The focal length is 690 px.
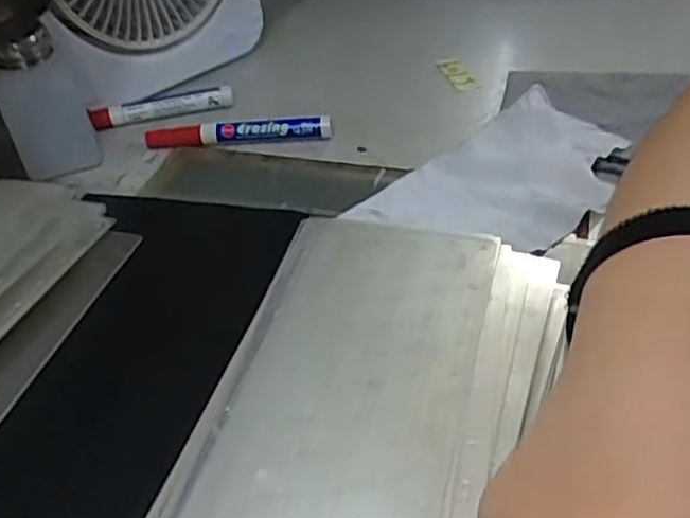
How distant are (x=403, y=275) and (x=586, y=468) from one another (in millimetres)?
201

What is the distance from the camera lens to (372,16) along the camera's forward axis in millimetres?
784

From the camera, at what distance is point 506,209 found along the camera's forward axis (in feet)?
1.43

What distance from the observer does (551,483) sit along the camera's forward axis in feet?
0.57

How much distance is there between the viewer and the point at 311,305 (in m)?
0.35

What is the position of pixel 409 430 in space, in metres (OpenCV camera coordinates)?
(0.027, 0.073, 0.292)

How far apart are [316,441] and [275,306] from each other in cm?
8.8

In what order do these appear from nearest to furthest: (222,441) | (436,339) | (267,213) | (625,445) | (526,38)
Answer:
(625,445) < (222,441) < (436,339) < (267,213) < (526,38)

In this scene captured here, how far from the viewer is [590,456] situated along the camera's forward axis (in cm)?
17.3

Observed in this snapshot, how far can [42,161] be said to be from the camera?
50.1 cm

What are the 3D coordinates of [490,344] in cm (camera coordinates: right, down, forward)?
(6.7, 4.0, 32.0)

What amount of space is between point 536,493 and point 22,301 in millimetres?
302

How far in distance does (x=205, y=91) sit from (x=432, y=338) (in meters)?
0.34

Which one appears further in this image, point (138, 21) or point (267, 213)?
point (138, 21)

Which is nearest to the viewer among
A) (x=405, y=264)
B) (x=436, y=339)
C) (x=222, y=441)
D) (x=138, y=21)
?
(x=222, y=441)

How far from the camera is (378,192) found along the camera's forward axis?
17.90 inches

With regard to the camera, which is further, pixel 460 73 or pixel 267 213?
pixel 460 73

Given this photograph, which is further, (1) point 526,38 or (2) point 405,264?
(1) point 526,38

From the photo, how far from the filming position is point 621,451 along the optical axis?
170 mm

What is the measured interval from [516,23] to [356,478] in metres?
0.65

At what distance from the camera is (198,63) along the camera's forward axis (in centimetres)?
60.8

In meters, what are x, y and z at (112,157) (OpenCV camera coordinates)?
(-0.177, -0.077, 0.527)

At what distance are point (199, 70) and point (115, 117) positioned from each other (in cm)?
9.4
